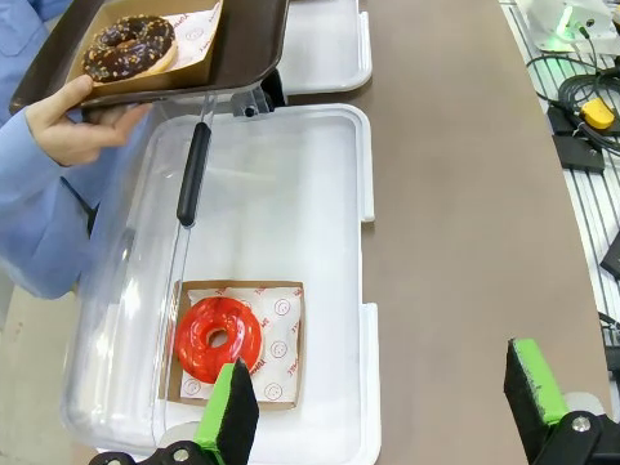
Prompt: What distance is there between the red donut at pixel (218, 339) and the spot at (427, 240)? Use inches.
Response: 10.0 in

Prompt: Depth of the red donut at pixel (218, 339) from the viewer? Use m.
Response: 0.470 m

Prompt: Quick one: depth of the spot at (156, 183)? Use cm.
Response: 60.2 cm

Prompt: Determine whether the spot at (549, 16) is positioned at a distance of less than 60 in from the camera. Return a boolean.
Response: true

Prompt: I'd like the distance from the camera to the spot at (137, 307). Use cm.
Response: 51.8 cm

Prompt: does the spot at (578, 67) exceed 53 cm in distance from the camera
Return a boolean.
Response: true

